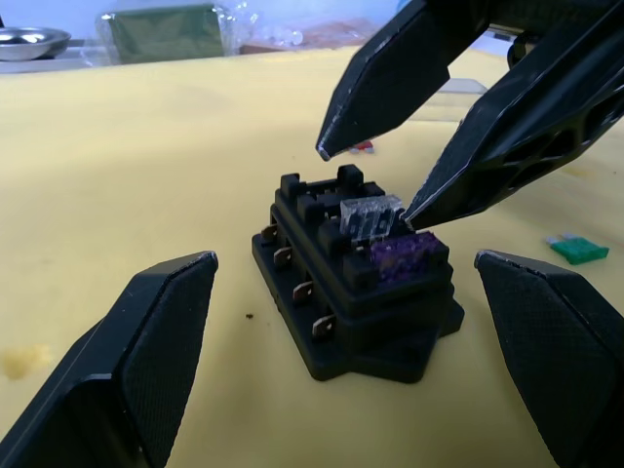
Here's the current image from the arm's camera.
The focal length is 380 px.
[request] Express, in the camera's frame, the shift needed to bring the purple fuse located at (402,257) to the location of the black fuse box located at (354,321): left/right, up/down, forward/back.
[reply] left 1.3 centimetres, down 1.7 centimetres, back 0.2 centimetres
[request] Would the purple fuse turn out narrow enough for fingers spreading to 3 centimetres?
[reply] yes
